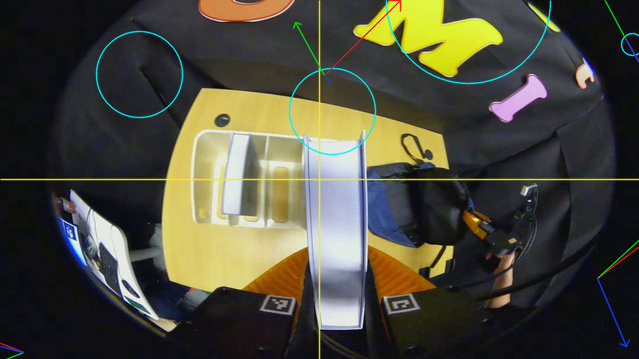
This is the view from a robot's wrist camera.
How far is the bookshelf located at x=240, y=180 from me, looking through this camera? 30 cm.
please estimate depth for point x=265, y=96 58 cm.
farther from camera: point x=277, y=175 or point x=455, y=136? Point x=455, y=136.
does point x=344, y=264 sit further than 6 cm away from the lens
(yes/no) Yes.
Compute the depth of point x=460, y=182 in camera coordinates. 40 cm.
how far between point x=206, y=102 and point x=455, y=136 106 cm.
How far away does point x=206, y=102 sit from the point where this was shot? 52 cm.
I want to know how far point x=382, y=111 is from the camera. 65 cm.
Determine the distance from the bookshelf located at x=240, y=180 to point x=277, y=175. 23 cm.
